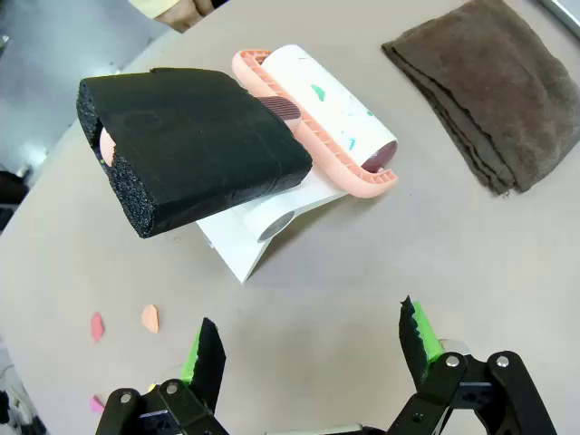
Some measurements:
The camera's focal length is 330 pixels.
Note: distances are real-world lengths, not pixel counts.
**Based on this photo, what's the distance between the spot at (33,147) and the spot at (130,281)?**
56.3in.

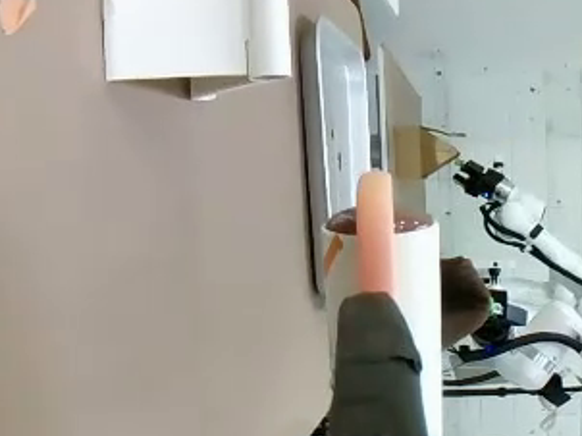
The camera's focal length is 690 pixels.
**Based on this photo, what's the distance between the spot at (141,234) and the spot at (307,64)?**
17.4in.

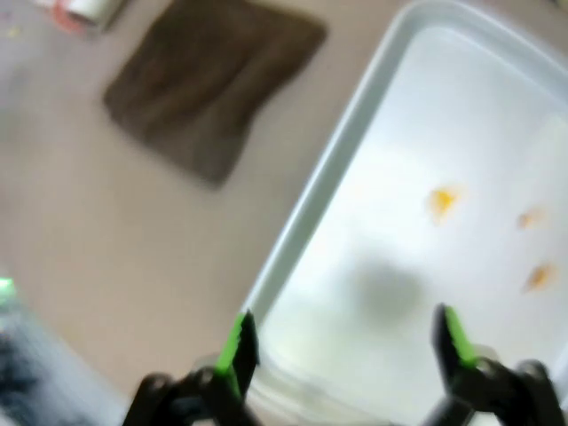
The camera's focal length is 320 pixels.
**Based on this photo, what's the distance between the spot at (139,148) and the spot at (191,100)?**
2.6in.

